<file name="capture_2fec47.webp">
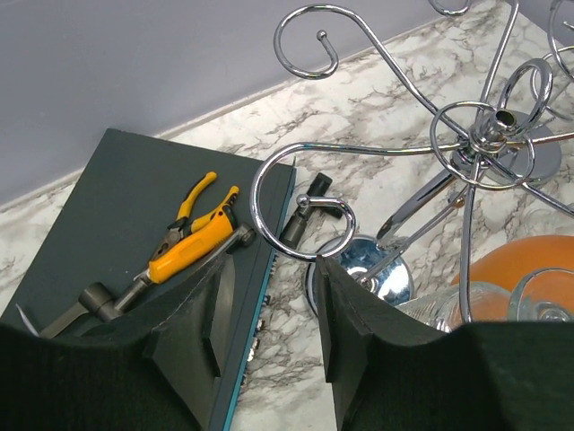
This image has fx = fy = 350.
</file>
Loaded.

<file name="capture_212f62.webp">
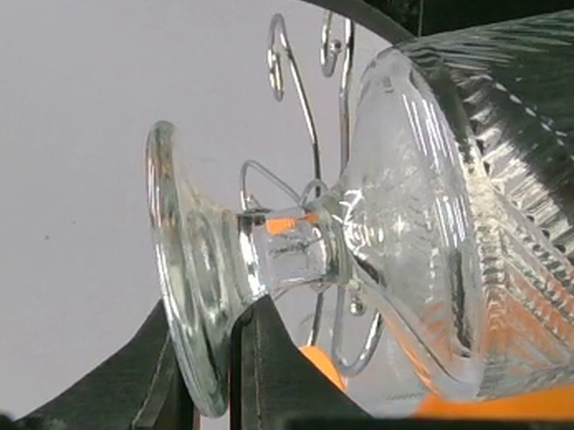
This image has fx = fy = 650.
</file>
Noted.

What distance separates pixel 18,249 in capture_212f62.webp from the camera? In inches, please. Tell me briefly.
Somewhere near 25.9 inches.
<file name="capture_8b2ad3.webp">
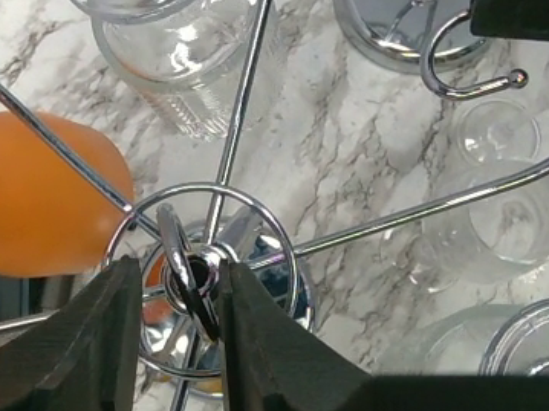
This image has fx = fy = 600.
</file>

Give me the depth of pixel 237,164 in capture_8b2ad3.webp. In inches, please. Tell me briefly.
20.1 inches or so.
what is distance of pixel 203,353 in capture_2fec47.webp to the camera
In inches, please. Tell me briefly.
I'd say 4.2 inches.
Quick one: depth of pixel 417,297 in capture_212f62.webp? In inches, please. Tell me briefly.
Roughly 4.1 inches from the viewpoint.
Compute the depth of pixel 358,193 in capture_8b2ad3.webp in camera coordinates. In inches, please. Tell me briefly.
Estimated at 20.1 inches.
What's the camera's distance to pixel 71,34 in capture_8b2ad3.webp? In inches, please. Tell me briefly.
The camera is 20.7 inches from pixel 71,34 in capture_8b2ad3.webp.
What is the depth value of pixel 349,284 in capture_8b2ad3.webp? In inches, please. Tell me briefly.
Looks like 19.5 inches.
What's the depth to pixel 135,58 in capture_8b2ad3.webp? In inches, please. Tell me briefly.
It's about 8.2 inches away.
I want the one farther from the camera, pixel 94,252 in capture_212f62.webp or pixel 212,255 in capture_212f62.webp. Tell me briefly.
I think pixel 94,252 in capture_212f62.webp.
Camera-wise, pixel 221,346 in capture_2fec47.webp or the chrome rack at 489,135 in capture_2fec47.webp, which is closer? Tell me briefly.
It looks like pixel 221,346 in capture_2fec47.webp is nearer.
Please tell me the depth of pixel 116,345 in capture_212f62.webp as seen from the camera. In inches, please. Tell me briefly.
Maybe 26.3 inches.
